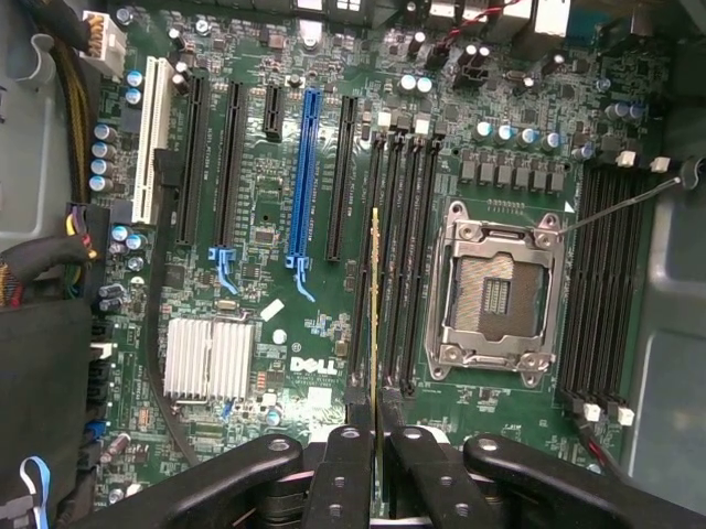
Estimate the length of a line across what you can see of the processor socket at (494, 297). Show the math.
Real span ~ 8.3 cm
Edges: (488, 368), (501, 225)
Apparent span = sqrt((501 - 488)**2 + (368 - 225)**2) = 144 px
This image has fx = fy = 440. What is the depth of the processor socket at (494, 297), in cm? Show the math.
Distance from the camera = focal length * real span / apparent span = 440 * 8.3 / 144 = 25.4 cm
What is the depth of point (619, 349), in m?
0.255
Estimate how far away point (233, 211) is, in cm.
23.9
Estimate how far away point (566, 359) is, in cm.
25.3
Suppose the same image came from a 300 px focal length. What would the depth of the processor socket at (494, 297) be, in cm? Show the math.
Distance from the camera = focal length * real span / apparent span = 300 * 8.3 / 144 = 17.3 cm
